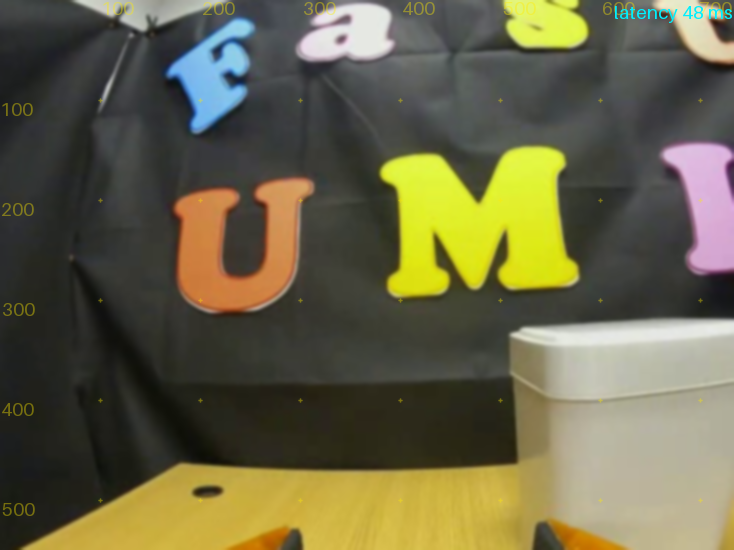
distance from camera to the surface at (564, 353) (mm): 298
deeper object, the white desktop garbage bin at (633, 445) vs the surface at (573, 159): surface at (573, 159)
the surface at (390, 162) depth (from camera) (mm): 889
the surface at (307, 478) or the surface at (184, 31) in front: surface at (307, 478)
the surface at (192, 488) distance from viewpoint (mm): 666
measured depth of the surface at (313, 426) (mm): 786
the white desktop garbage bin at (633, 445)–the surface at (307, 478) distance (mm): 585
